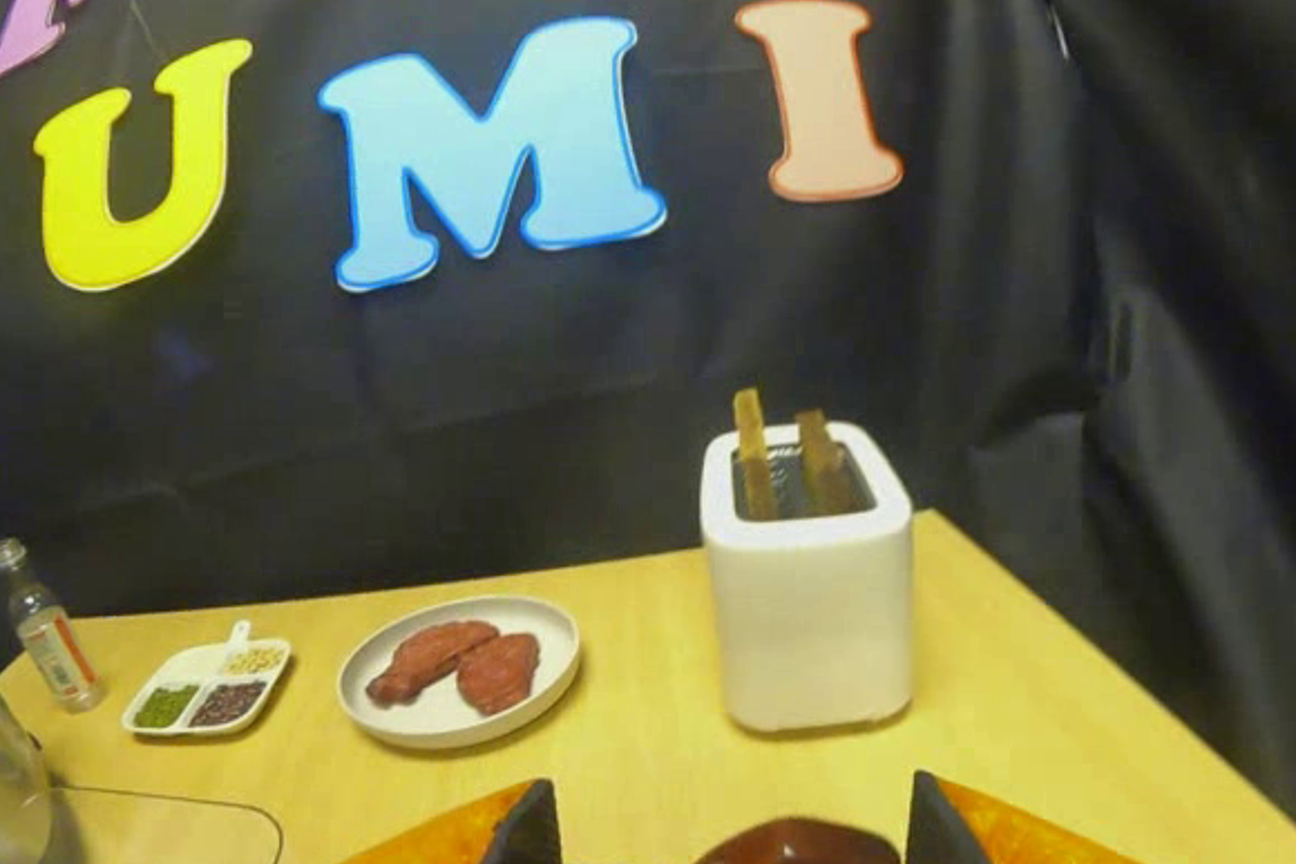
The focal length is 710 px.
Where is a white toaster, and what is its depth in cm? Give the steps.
Position in the image: (810, 581)
Edges: (709, 563), (912, 563)
Size in pixels = 912 − 709 = 203 px
Actual size ≈ 10.7 cm
Distance from the camera = focal length × actual size / size in pixels = 710 × 10.7 / 203 = 37.4 cm
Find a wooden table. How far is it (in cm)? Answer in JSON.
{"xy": [1147, 791], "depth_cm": 31.1}
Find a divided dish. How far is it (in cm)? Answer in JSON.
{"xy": [206, 695], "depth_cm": 49.2}
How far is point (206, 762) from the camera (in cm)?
41.4
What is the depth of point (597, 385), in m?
0.75
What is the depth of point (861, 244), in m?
0.76
